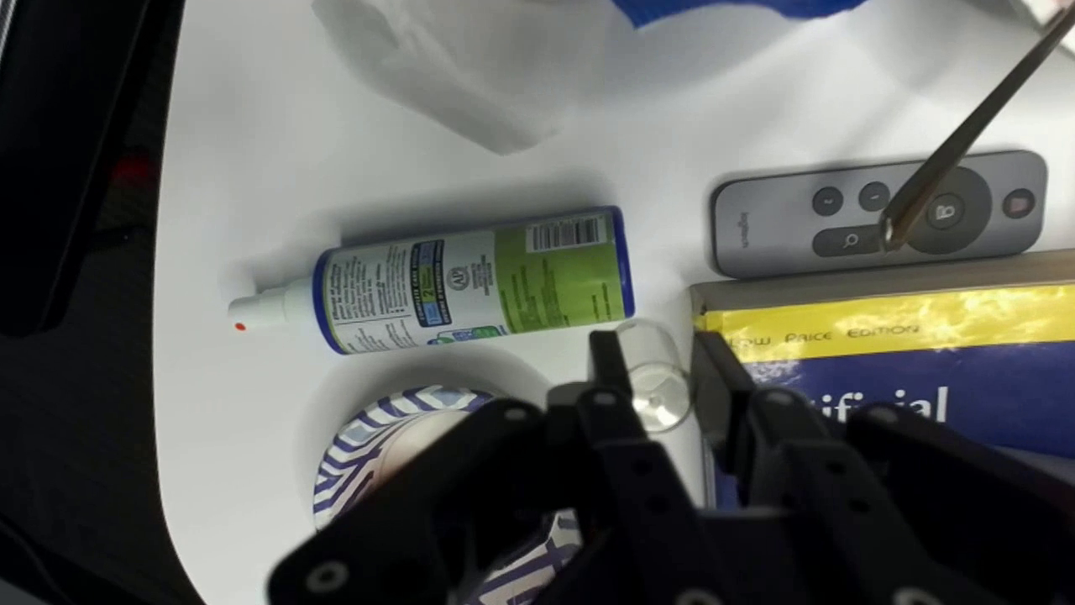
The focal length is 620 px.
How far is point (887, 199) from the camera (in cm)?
27.1
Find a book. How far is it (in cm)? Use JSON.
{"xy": [891, 330], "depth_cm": 25.2}
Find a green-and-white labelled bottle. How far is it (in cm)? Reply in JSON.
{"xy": [472, 277], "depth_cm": 25.5}
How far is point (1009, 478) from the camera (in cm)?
10.1
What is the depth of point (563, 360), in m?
0.318
